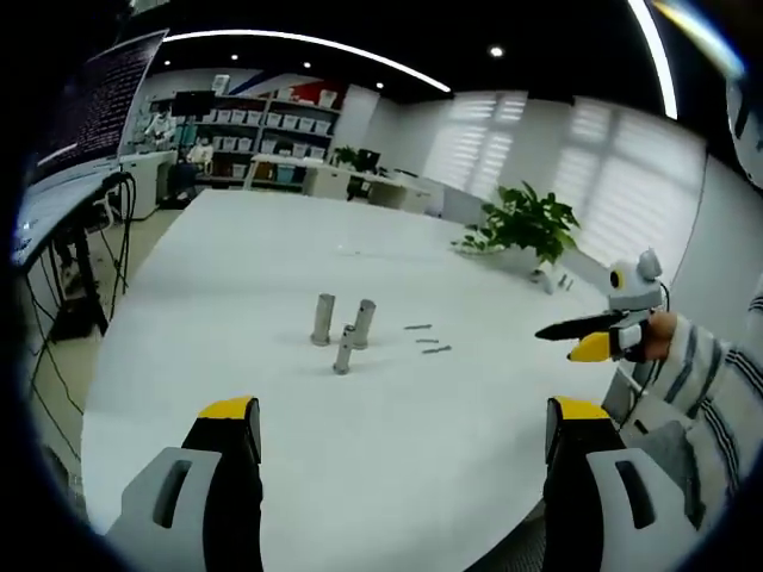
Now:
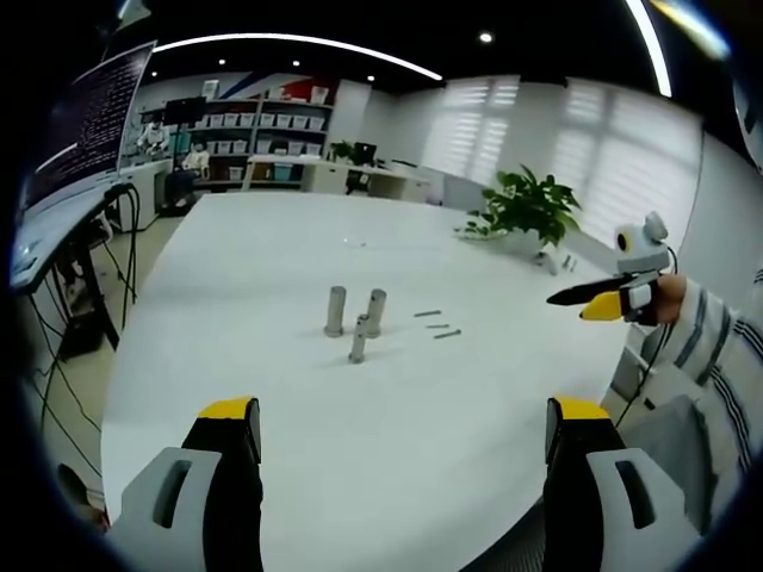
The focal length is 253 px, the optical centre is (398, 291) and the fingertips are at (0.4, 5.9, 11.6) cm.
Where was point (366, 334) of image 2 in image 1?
[352, 345]
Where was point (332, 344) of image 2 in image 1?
[317, 353]
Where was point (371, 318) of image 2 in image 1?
[358, 329]
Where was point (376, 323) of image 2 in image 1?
[363, 334]
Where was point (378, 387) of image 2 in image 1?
[366, 398]
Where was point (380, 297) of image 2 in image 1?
[369, 308]
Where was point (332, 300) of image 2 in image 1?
[319, 308]
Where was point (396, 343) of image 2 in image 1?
[384, 356]
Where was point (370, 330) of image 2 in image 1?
[356, 342]
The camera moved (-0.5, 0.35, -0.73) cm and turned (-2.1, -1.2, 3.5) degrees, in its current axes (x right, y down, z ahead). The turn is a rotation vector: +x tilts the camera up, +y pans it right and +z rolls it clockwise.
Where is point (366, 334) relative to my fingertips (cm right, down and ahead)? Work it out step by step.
In image 1: (352, 345)
Lens distortion: small
Without the rotation = (352, 345) rotated by (2.1, 1.2, -3.5) degrees = (361, 338)
Parallax in x = 361 - 366 = -5 px, too small to triangulate
Depth by eye ≈ 26.7 cm
Right of the camera = (x - centre x) · depth / focal length = (366 - 398) · 26.7 / 253 = -3.4 cm
Down from the camera = (y - centre y) · depth / focal length = (334 - 291) · 26.7 / 253 = 4.5 cm
From the fingertips = (right, down, depth) - fingertips = (-3.4, 4.5, 26.7) - (0.4, 5.9, 11.6) = (-3.8, -1.4, 15.1) cm
Between the fingers? no
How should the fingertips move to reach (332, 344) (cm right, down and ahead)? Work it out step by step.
In image 1: (317, 353)
Lens distortion: small
Without the rotation = (317, 353) rotated by (2.1, 1.2, -3.5) degrees = (327, 347)
Parallax in x = 327 - 332 = -5 px, too small to triangulate
Depth by eye ≈ 29.9 cm
Right of the camera ≈ -8.2 cm
Down from the camera ≈ 6.6 cm
From the fingertips = (right, down, depth) - fingertips = (-8.2, 6.6, 29.9) - (0.4, 5.9, 11.6) = (-8.6, 0.7, 18.3) cm
Between the fingers? no
